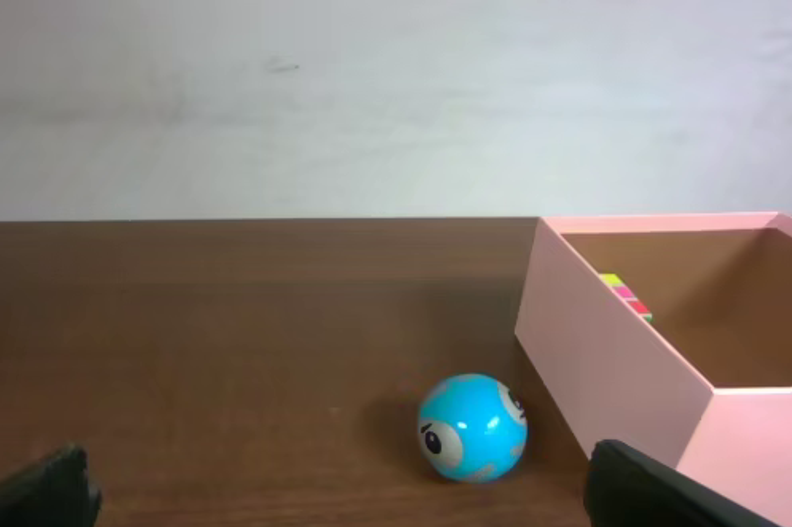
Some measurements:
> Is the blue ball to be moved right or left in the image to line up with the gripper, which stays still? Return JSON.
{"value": "left"}
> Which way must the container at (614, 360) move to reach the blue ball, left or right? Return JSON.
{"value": "left"}
